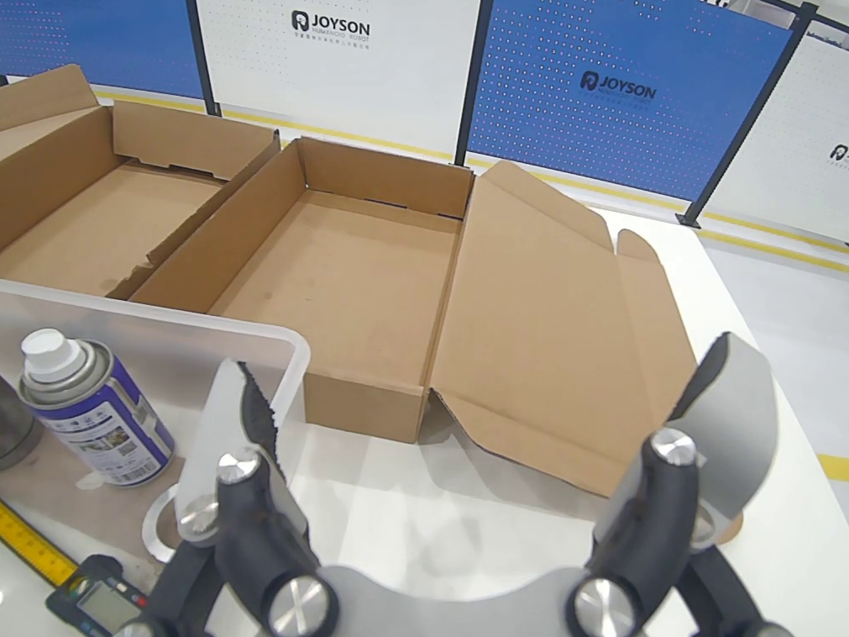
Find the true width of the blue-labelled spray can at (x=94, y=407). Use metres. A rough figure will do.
Around 0.05 m across.

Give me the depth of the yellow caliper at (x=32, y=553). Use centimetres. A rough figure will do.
The camera is 20 cm from the yellow caliper at (x=32, y=553).

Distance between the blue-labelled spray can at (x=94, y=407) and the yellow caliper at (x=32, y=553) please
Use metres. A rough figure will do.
approx 0.10 m

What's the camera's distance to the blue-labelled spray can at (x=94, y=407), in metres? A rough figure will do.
Estimated at 0.19 m.

